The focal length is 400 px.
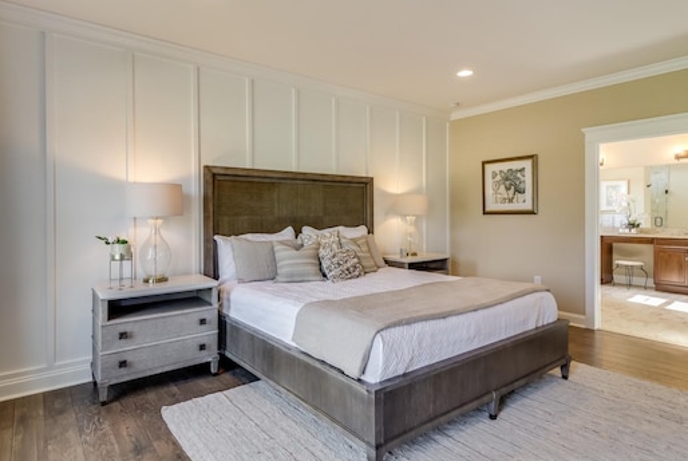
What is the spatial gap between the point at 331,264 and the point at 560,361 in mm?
1941

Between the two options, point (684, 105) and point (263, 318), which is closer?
point (263, 318)

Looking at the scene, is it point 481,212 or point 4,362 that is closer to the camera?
point 4,362

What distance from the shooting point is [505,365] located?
268 cm

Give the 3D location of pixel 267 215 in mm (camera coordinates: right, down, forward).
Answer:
(-789, -164, 4066)

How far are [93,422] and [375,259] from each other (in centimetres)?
279

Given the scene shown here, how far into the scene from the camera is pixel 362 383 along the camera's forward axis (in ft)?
6.76

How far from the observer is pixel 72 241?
301 centimetres

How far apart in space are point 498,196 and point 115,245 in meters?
4.57

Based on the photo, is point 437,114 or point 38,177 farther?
point 437,114

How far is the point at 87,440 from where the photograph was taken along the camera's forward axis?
2.33 meters

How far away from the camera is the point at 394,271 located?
13.5ft

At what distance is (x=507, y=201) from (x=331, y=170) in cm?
245

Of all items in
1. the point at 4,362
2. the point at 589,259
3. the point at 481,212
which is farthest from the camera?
the point at 481,212

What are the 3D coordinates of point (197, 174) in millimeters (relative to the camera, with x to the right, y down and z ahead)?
(-1349, -516, 3620)

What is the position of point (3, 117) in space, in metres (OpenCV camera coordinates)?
(-2.41, -0.80, 2.72)

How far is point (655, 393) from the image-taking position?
118 inches

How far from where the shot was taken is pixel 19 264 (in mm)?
2819

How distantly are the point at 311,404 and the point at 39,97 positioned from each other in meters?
2.90

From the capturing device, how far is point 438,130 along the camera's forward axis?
583 centimetres

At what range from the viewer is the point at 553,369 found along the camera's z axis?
10.4ft

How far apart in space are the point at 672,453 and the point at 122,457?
2.95 meters

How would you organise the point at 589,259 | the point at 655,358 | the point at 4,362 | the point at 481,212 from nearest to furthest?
the point at 4,362, the point at 655,358, the point at 589,259, the point at 481,212
